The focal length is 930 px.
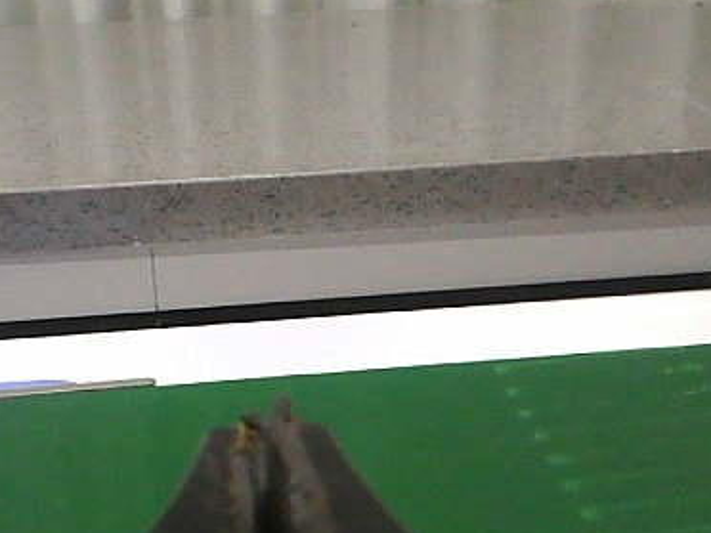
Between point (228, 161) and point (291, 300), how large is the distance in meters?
0.10

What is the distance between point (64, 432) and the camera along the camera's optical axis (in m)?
0.35

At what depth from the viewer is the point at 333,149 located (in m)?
0.59

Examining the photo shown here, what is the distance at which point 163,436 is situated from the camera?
348 mm

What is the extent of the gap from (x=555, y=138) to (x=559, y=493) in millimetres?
321

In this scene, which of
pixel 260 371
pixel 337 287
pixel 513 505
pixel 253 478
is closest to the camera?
pixel 253 478

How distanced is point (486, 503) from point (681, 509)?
6.1 centimetres

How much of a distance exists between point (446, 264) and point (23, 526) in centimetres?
34.5

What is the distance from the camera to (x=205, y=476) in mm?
102

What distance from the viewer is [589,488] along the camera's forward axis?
1.061 ft

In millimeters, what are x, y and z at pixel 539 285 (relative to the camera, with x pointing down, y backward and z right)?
(12, -610, 116)

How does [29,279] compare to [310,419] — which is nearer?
[310,419]

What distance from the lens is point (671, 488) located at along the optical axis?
324 millimetres

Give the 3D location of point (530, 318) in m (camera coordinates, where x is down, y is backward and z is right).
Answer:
(0.031, -0.571, 0.103)

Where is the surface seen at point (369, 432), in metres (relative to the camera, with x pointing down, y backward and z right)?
(0.062, -0.353, 0.005)

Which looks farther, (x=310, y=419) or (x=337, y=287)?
(x=337, y=287)

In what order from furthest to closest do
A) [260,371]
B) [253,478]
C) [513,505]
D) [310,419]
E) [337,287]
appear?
[337,287] > [260,371] > [310,419] > [513,505] > [253,478]

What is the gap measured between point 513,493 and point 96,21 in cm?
87.8

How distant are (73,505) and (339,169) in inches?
11.43

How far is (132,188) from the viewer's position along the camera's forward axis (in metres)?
0.54

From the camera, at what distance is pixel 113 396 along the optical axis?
37.0 cm

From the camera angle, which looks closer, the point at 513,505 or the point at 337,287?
the point at 513,505

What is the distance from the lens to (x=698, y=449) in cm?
34.3
